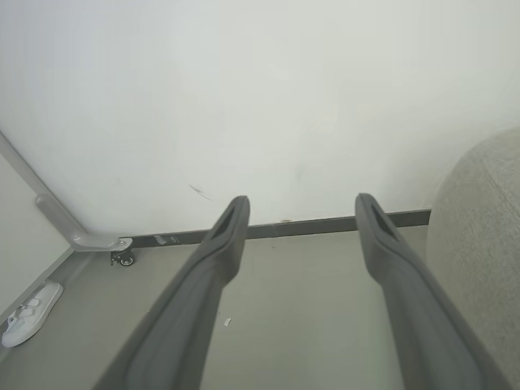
How wide is the white slipper where the fingers would close on it? In centimeters, please.
=> 7.1
Give me the depth of the small caster. In centimeters, please.
=> 76.2
